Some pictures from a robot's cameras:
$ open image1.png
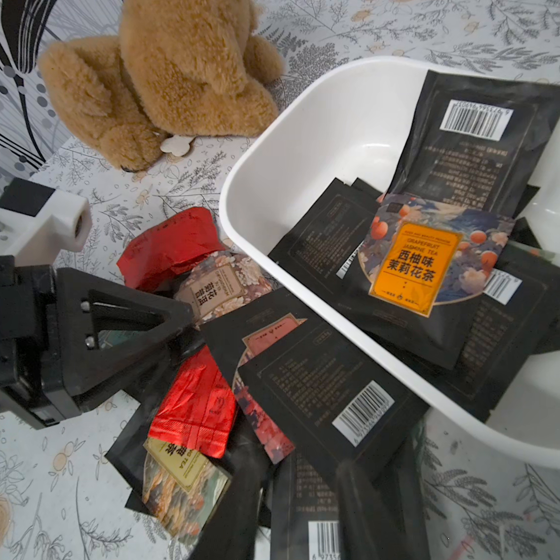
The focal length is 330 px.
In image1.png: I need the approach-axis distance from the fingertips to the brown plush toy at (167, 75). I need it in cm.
28.9
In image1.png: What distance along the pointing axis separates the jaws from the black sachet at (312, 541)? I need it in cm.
3.4
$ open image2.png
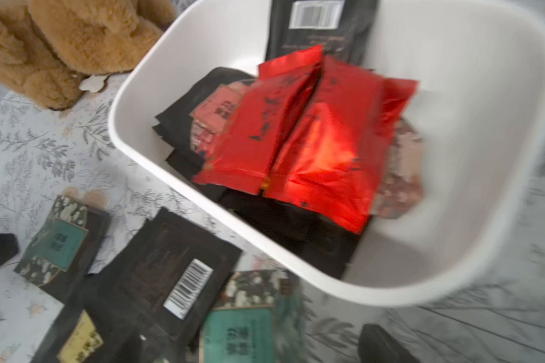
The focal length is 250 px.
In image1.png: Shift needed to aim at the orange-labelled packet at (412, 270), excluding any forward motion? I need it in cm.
6.5 to the right and 1.3 up
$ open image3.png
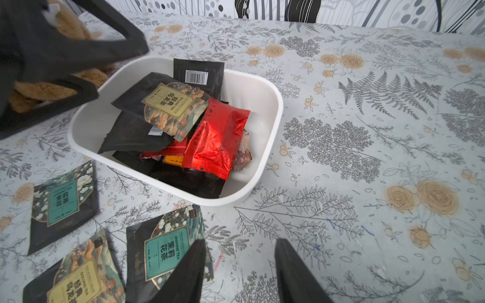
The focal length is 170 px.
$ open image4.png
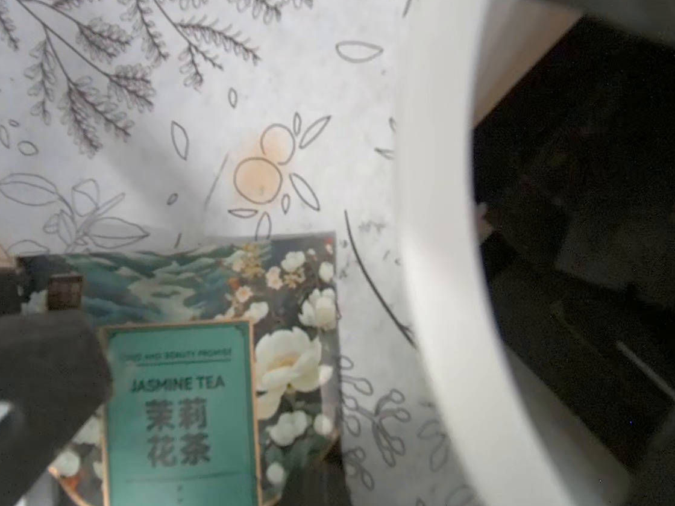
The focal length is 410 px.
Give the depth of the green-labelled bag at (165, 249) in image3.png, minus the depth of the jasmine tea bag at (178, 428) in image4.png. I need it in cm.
8.9
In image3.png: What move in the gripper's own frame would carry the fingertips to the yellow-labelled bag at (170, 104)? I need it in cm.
8.4 to the left, 4.5 up and 13.9 forward
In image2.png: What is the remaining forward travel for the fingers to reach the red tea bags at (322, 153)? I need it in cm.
6.0
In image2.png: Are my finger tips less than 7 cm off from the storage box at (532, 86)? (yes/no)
no
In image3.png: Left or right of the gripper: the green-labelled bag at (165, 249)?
left
